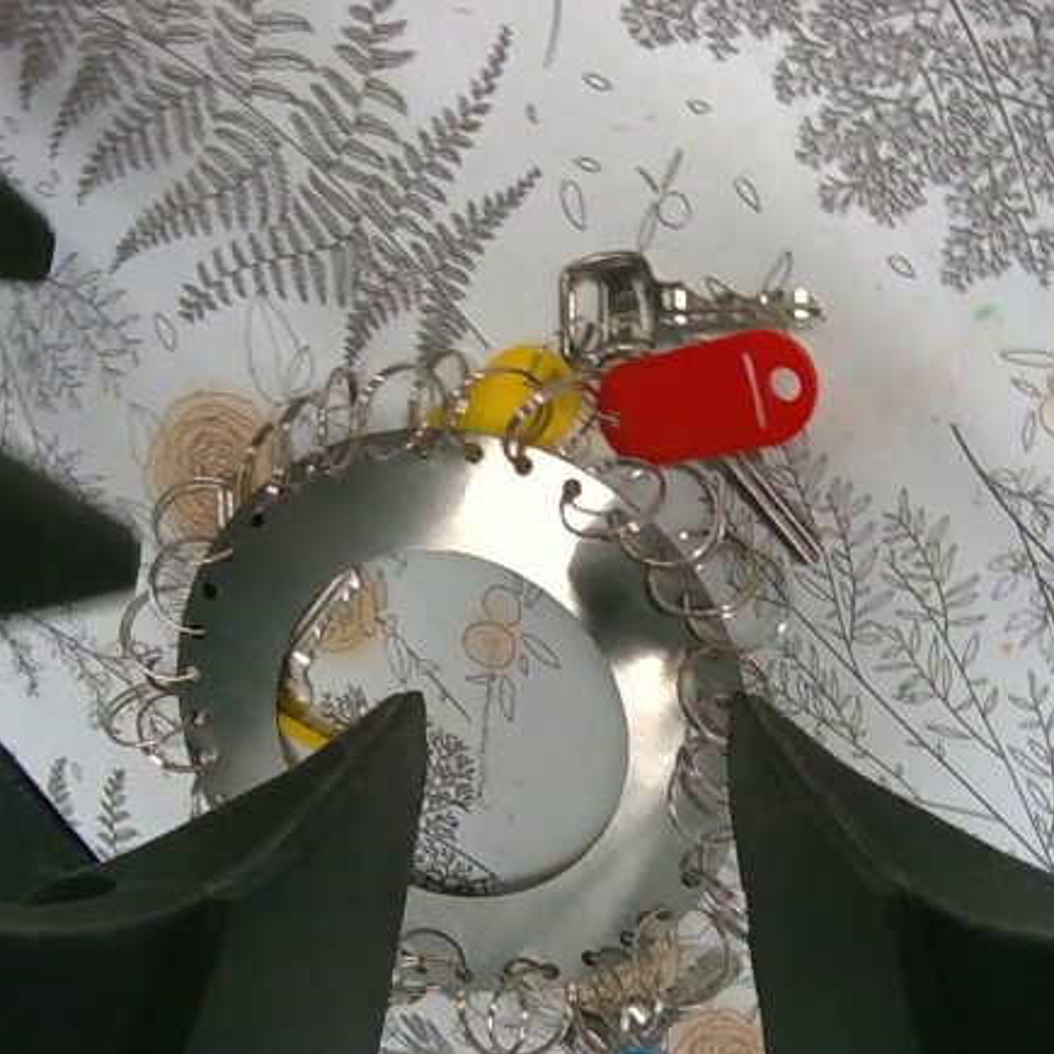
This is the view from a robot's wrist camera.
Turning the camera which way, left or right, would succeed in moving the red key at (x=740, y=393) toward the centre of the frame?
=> right
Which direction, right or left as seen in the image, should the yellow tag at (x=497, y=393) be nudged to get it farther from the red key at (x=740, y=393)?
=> left
